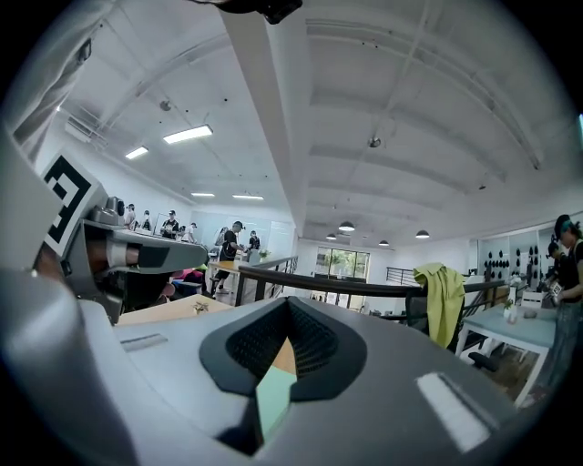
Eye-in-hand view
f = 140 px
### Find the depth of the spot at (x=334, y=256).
682.1 cm

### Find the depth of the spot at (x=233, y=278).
309.8 cm

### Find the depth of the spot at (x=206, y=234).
509.8 cm

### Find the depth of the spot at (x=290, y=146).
124.0 cm

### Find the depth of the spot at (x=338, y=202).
531.0 cm

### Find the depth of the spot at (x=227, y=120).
232.7 cm

